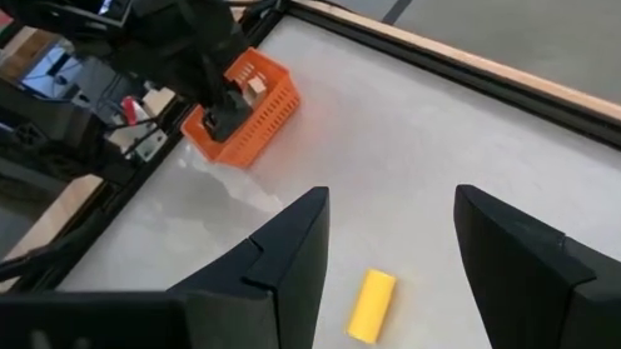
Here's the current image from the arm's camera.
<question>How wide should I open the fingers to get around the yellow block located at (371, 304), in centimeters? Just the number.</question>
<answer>3.0</answer>
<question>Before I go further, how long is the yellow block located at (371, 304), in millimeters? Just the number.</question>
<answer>64</answer>
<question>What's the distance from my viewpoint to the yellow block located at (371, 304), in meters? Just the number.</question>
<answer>0.377</answer>
